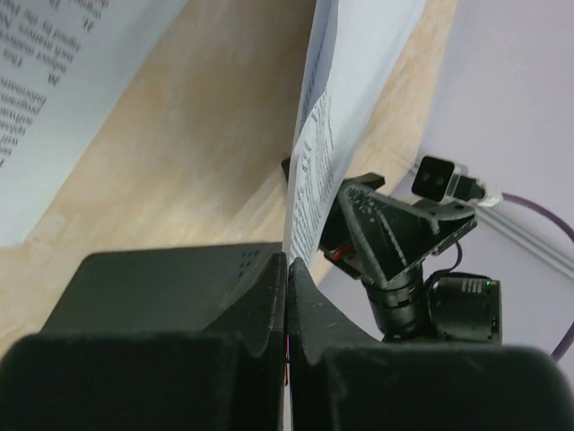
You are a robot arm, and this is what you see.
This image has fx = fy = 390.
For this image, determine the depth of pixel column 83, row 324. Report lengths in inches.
9.6 inches

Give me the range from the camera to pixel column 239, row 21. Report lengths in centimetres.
18.7 centimetres

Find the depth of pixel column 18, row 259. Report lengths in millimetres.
172 millimetres

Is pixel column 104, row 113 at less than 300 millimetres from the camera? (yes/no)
yes

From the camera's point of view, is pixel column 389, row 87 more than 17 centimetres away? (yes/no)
yes

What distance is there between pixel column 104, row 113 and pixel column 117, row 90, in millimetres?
11 millimetres

